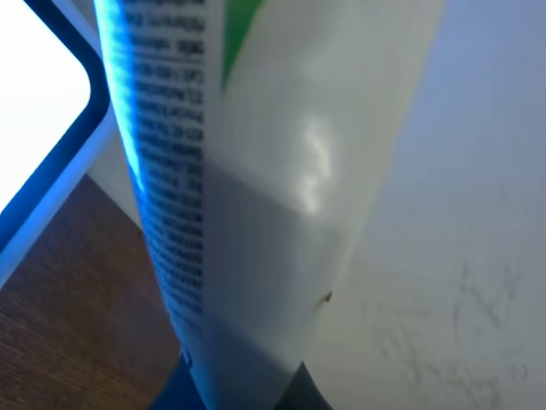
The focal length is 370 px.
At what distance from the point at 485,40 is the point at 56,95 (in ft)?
0.495

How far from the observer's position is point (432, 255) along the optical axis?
0.741 ft

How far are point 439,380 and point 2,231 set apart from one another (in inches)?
14.46

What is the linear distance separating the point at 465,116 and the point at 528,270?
11.6 cm

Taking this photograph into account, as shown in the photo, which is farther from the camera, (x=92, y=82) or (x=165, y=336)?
(x=165, y=336)

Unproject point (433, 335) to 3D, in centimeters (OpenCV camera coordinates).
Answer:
(12.1, 9.8, 29.0)

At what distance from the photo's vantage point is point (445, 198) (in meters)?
0.195

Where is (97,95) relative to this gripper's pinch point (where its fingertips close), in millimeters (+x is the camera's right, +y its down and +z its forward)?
(-52, -73, 29)

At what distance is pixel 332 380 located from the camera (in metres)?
0.389

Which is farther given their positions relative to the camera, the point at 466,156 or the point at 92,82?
the point at 466,156

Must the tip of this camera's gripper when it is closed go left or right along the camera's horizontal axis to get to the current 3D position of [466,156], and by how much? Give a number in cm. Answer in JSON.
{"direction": "right", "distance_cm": 9.7}

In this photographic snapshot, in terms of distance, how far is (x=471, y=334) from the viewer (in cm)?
28.0

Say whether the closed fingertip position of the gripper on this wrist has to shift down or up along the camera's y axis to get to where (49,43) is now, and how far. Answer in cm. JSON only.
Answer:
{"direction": "up", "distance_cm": 8.5}

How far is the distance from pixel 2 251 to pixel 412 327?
0.272 metres

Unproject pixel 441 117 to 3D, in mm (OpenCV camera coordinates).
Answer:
(71, -37, 164)

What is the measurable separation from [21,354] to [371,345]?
0.257m

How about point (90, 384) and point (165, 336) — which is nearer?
point (90, 384)

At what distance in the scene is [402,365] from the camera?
1.095 ft

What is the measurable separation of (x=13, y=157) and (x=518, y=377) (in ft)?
1.245

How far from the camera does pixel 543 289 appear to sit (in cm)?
23.3

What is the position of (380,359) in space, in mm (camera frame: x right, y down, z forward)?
(93, 136, 334)

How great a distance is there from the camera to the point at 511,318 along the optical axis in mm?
259

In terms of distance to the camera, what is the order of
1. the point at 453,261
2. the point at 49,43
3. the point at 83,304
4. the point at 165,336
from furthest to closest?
the point at 165,336 → the point at 453,261 → the point at 83,304 → the point at 49,43

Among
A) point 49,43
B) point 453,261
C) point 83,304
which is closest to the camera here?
point 49,43

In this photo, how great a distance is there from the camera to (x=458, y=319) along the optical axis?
27.0 cm

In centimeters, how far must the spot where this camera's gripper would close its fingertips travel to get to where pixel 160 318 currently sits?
17.7

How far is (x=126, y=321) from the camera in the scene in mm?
223
